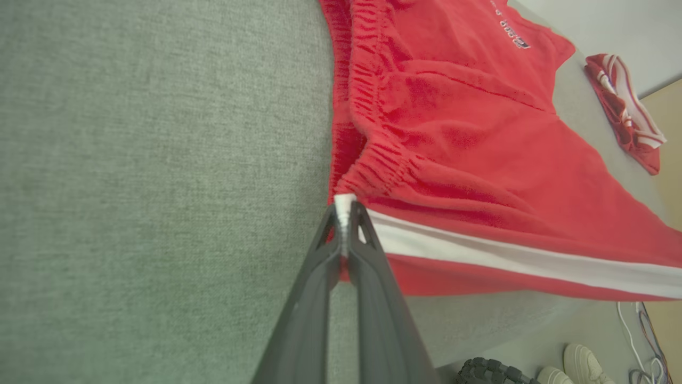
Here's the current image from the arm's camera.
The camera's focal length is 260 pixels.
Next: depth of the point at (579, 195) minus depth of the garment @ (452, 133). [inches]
2.2
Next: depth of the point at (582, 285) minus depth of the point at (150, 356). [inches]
2.7
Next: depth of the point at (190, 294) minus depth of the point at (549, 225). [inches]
-2.9
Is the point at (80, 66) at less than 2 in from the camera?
no
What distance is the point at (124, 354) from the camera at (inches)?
3.5
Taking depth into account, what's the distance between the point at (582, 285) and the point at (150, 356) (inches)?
9.4
